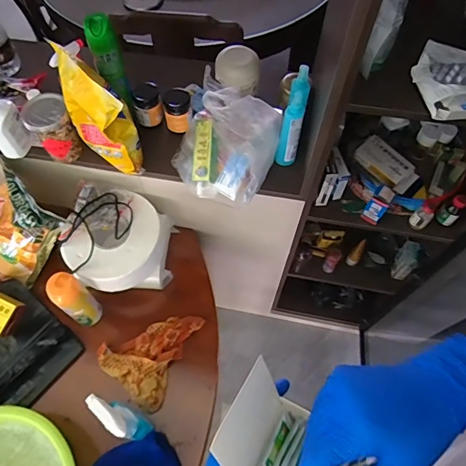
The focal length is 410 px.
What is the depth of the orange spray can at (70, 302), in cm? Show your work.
Endpoints: (50, 276), (97, 323)
Physical size: about 14.9 cm
Size in the image = sqrt((97 - 50)^2 + (323 - 276)^2) = 66 px
Depth = focal length * physical size / size in the image = 410 * 14.9 / 66 = 92.6 cm
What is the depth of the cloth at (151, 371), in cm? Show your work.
Endpoints: (197, 316), (147, 414)
Physical size: about 26.0 cm
Size in the image = sqrt((197 - 147)^2 + (414 - 316)^2) = 110 px
Depth = focal length * physical size / size in the image = 410 * 26.0 / 110 = 96.9 cm
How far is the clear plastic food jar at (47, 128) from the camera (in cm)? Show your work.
Endpoints: (38, 93), (67, 163)
Physical size: about 17.0 cm
Size in the image = sqrt((67 - 38)^2 + (163 - 93)^2) = 76 px
Depth = focal length * physical size / size in the image = 410 * 17.0 / 76 = 91.7 cm
